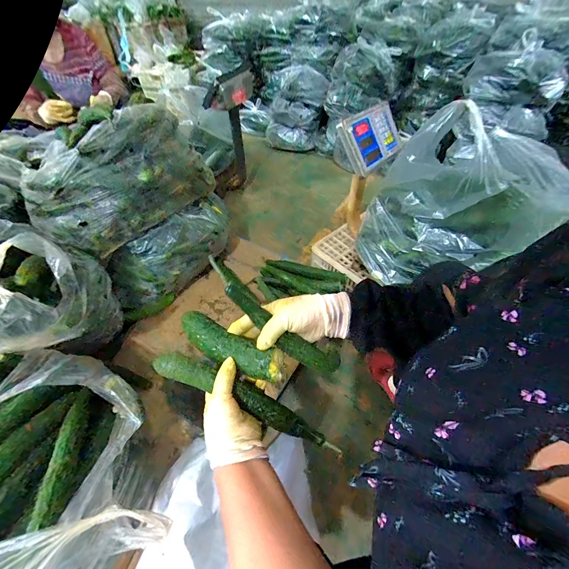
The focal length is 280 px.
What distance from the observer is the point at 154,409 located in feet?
2.111

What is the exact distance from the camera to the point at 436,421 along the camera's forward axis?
21.9cm

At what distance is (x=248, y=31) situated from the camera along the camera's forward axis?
73.40 inches

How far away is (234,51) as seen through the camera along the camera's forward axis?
1.860m

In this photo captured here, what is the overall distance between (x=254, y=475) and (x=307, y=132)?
6.277ft

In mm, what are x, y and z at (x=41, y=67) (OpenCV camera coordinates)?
(-1074, -960, 1224)

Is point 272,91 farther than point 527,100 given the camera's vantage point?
Yes

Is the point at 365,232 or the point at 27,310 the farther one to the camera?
the point at 365,232

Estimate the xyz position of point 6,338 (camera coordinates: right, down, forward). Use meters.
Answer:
(-0.456, 0.089, 0.454)

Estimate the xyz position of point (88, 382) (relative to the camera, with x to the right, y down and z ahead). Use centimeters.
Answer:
(-35.5, 17.8, 50.2)

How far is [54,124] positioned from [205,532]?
5.429 feet

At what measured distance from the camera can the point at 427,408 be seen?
0.766ft

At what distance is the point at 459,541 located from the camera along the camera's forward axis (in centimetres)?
16.7

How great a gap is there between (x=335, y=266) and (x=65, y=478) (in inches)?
31.19

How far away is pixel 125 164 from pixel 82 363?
1.507 ft

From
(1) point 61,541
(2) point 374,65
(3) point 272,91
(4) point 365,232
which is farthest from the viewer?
(3) point 272,91

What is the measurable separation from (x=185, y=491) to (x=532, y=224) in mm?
852

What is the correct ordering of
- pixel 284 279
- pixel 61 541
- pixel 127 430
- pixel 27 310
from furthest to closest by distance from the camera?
1. pixel 284 279
2. pixel 127 430
3. pixel 27 310
4. pixel 61 541

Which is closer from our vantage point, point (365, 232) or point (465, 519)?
point (465, 519)

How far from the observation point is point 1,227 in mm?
628

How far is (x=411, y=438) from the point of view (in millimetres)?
229

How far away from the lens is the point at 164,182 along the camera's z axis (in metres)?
0.741

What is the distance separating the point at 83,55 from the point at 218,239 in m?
1.199
